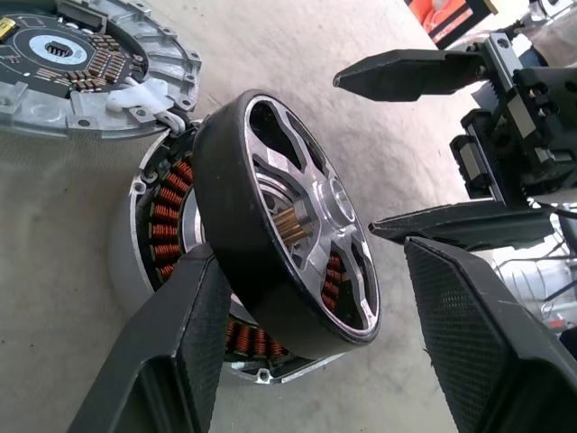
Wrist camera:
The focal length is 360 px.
What is the Euclidean distance between the spoked rotor at (x=271, y=225) and the point at (x=52, y=407)?
=> 8.3 centimetres
Tell me the distance between the camera and the spoked rotor at (x=271, y=225).
=> 7.6 centimetres from the camera.
What's the depth of the point at (x=144, y=234) in this frame?
=> Approximately 11.1 centimetres.
the depth at the point at (x=52, y=407)?
=> It's 9.8 centimetres away.
Please compute the straight-line distance between the point at (x=427, y=174) and the point at (x=205, y=131).
=> Approximately 28.5 centimetres.
What is the distance between the point at (x=144, y=234) and the point at (x=361, y=342), measured point to point?
=> They're about 7.2 centimetres apart.
Please tell me the depth of the point at (x=205, y=131) as seen from the camera.
=> 9.6 centimetres, roughly.
